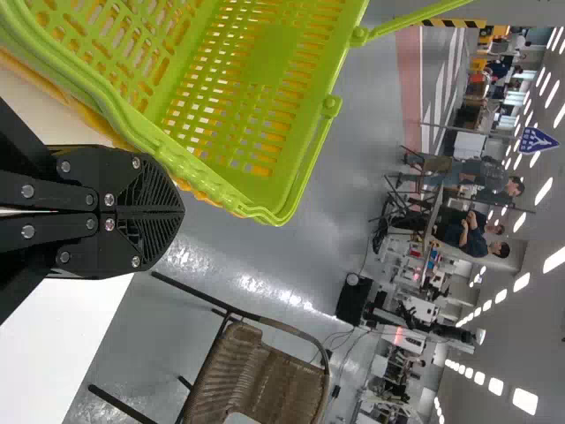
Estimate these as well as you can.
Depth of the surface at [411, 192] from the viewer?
5.468 metres
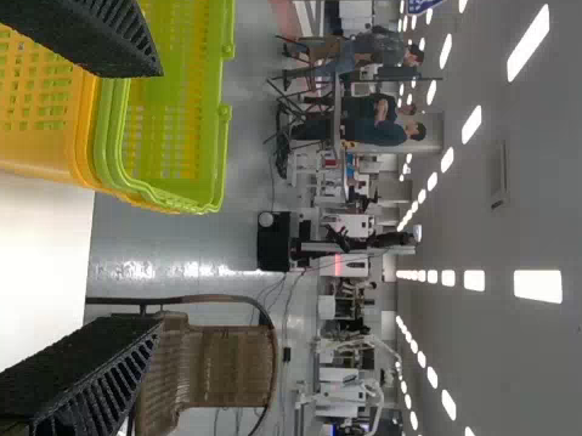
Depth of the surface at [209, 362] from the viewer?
1.947 metres
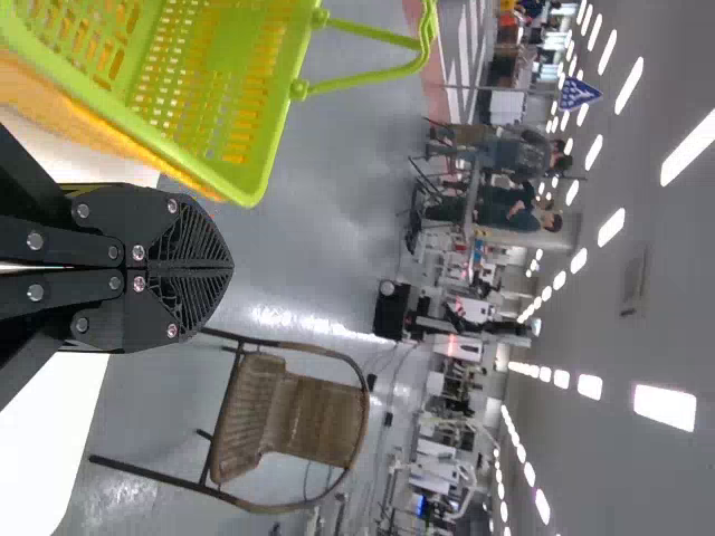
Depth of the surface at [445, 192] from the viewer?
5.919 metres
